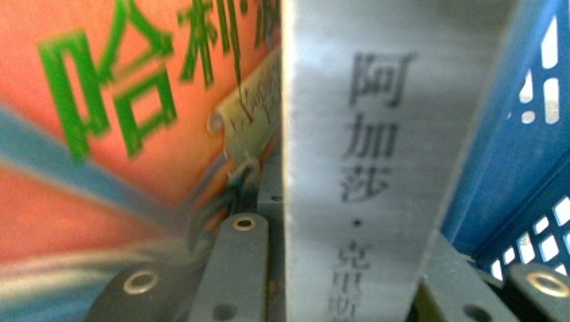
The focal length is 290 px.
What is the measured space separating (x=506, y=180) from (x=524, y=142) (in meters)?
0.030

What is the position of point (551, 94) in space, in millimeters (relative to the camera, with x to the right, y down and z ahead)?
(140, -34, 152)

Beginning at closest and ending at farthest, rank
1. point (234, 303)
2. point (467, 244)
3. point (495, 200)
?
point (234, 303), point (495, 200), point (467, 244)

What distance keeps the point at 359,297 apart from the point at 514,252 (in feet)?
0.656

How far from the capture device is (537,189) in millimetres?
180

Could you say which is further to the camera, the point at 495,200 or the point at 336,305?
the point at 495,200

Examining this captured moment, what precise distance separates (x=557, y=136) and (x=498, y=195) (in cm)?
5.4

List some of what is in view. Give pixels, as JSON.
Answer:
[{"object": "thin grey-spined book", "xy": [350, 134]}]

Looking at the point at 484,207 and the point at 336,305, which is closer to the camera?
the point at 336,305

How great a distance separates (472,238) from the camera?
23.2 cm

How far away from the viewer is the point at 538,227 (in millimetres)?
176

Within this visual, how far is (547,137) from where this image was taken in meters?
0.163

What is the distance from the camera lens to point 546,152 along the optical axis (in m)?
0.168

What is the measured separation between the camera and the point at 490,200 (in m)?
0.204

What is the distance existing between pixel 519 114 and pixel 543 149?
1.04 inches

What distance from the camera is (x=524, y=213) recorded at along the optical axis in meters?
0.188

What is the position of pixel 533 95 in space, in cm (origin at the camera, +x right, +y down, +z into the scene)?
(13.4, -3.5, 15.6)

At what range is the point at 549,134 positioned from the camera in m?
0.162
